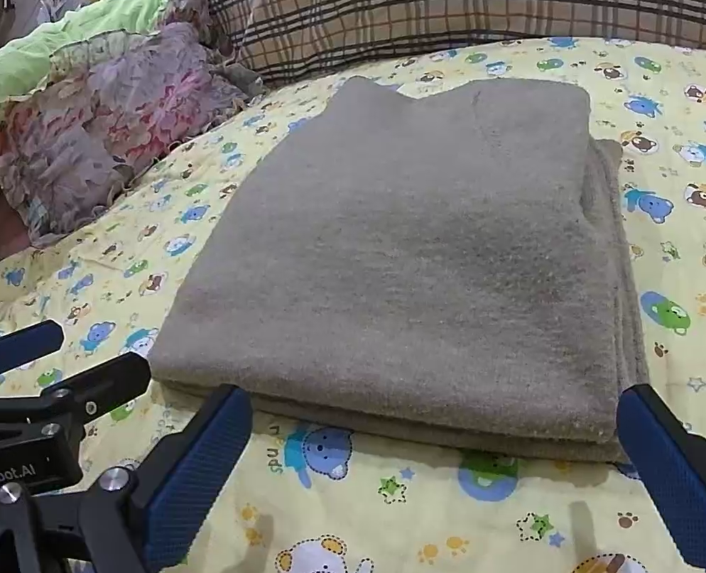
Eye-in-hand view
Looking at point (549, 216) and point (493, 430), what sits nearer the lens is point (493, 430).
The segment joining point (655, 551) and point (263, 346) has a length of 6.5 in.
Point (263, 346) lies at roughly 7.0 in from the camera.
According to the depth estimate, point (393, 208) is 7.7 in from the camera.
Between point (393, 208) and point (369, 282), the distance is 1.5 in.
